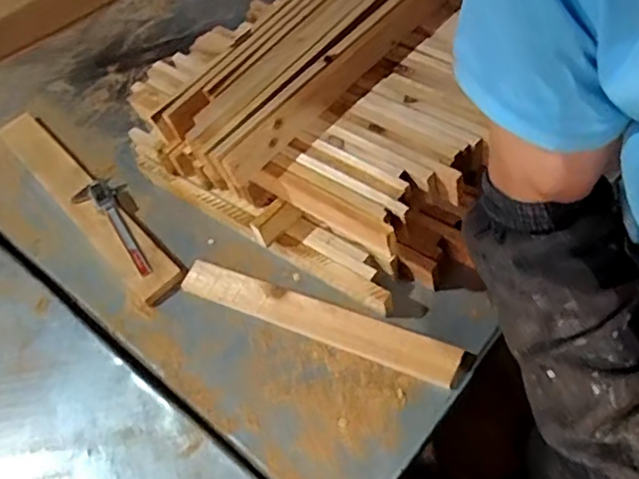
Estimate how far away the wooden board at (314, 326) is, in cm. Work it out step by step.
Opposite edges: (186, 274), (467, 372)
Real size: about 38.7 cm
Apparent size = sqrt((467 - 186)^2 + (372 - 274)^2) = 298 px
Focal length: about 600 px
Depth = focal length * real size / apparent size = 600 * 38.7 / 298 = 77.9 cm
